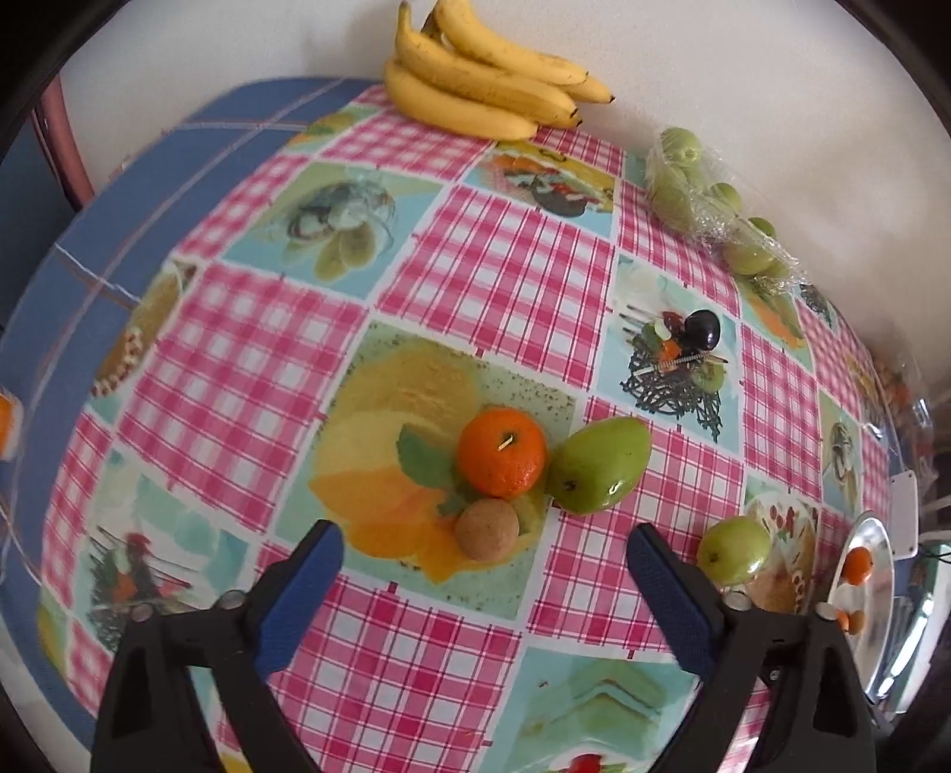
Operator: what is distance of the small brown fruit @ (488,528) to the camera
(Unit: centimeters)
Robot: 14.1
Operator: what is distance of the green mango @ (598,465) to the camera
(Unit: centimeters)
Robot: 14.4
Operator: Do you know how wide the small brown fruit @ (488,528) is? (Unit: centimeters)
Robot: 2.7
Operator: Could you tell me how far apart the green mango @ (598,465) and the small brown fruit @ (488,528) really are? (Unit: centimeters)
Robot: 5.1
